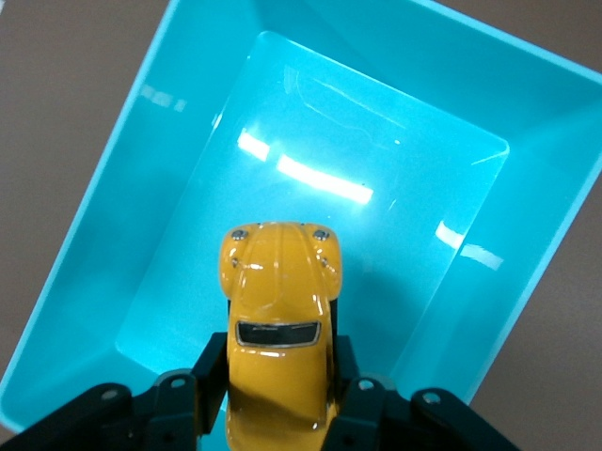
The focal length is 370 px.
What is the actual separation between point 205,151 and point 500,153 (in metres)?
0.236

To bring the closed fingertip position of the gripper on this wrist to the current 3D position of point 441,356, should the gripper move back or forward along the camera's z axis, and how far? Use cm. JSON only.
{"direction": "forward", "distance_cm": 7.2}

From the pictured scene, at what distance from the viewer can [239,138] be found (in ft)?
0.993

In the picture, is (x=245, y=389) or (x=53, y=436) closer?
(x=53, y=436)

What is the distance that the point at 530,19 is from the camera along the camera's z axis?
27.9 cm

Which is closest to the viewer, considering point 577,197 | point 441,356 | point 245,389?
point 245,389

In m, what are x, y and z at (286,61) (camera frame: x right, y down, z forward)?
(-0.014, -0.138, 0.297)

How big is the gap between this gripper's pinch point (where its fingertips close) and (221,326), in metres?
0.156

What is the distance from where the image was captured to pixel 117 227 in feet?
0.811

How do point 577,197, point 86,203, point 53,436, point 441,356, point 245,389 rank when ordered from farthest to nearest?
point 441,356, point 86,203, point 577,197, point 245,389, point 53,436

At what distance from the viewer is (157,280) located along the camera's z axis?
1.018 ft

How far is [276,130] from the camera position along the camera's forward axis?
0.984ft

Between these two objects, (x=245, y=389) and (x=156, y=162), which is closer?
(x=245, y=389)

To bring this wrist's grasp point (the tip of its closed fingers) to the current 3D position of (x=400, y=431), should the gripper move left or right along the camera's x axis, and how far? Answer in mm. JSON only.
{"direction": "right", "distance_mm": 38}

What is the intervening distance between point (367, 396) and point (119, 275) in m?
0.230

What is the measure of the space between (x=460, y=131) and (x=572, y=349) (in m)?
0.193

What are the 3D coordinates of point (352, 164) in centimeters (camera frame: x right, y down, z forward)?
(3.9, -5.2, 29.4)

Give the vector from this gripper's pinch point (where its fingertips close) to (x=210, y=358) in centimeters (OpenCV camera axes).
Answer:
(-2.5, -1.4, -2.9)

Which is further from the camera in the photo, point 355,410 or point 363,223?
point 363,223

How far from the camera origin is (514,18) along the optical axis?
27.9 cm

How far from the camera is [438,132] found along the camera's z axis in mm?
286

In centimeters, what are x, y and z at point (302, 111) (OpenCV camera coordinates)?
(-0.1, -9.7, 29.7)

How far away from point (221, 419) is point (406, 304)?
17.1 centimetres

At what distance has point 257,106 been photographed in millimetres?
301

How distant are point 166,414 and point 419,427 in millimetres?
70

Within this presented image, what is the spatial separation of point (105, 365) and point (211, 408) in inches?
8.17

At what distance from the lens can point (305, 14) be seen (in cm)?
24.9
